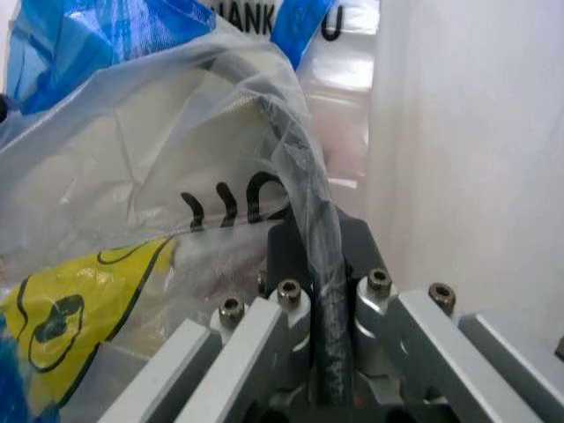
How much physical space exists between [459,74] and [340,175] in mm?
177

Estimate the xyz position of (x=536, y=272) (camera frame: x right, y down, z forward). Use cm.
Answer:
(38.2, 6.5, 42.2)

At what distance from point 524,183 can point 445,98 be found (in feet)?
0.462

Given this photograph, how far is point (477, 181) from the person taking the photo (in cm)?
40.2

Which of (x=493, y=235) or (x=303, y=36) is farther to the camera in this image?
(x=493, y=235)

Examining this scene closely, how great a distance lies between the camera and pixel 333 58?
35.0 centimetres

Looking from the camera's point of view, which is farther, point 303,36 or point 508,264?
point 508,264

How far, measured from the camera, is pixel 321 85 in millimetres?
364

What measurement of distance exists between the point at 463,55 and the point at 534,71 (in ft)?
0.260

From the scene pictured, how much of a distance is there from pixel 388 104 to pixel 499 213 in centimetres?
19.9

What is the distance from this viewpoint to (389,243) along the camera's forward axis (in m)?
0.473

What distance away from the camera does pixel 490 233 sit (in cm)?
42.2

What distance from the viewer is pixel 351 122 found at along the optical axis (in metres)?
0.368

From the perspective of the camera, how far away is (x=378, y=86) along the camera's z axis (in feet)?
1.299

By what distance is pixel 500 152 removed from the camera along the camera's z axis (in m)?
0.381

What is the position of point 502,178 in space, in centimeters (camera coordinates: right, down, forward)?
(30.7, -3.7, 39.1)

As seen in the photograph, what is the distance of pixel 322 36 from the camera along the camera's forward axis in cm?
34.5

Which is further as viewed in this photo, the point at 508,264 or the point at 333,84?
the point at 508,264

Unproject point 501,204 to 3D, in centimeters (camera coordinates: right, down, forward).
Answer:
(31.5, -1.1, 40.3)

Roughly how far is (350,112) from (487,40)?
17.4 centimetres

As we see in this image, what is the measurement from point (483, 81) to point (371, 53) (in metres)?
0.151
